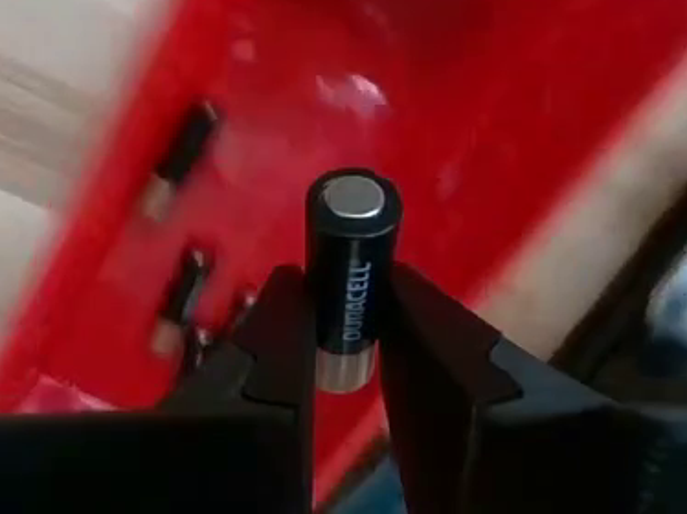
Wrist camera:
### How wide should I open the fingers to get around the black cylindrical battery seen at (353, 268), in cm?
roughly 1.2 centimetres

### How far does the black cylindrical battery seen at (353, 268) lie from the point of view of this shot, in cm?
Depth: 8.4 centimetres.

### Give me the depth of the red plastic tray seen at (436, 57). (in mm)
It's roughly 220 millimetres from the lens.

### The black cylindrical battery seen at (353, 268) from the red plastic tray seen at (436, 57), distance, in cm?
Around 15.5 centimetres, point to point.

